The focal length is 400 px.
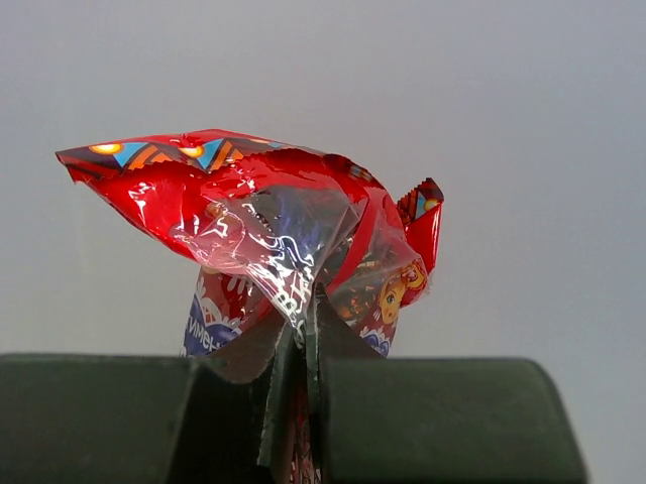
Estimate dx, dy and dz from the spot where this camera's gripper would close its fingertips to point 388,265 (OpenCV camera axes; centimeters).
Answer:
(3.1, -1.0, 0.3)

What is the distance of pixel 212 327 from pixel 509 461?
0.14 metres

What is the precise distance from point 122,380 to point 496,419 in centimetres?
3.1

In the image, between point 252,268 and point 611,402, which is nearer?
point 252,268

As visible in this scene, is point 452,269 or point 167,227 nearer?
point 167,227

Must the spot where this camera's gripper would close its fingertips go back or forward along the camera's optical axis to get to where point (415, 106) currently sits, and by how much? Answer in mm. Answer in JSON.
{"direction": "forward", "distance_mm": 167}

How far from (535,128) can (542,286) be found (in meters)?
0.14

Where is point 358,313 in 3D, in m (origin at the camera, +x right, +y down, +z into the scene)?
(0.013, 0.024, 0.147)

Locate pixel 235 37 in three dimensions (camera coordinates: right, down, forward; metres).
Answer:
(-0.075, -0.179, 0.333)

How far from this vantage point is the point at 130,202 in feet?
0.36

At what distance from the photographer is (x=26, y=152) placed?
43.5 centimetres

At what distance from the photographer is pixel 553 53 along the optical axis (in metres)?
0.28

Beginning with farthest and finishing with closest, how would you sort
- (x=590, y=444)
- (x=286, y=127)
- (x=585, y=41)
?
(x=286, y=127)
(x=585, y=41)
(x=590, y=444)

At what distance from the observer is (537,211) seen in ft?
1.05

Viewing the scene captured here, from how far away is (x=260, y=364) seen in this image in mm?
74

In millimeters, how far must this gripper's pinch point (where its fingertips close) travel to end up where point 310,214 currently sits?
38

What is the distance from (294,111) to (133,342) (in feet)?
1.22

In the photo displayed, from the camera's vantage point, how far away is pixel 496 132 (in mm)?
307

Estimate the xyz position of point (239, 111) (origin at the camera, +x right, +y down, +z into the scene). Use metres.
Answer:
(-0.076, -0.123, 0.356)

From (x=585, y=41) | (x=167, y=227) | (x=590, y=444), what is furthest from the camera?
(x=585, y=41)

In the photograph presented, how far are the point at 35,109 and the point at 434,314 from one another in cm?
46.0

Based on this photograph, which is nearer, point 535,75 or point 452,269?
point 535,75

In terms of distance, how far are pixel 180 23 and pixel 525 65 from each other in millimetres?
284

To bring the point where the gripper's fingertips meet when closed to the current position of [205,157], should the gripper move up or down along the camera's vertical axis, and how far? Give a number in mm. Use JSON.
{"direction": "up", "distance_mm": 45}

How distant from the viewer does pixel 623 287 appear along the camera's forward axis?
324mm

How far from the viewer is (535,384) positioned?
1.27 inches

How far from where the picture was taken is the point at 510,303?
1.168ft
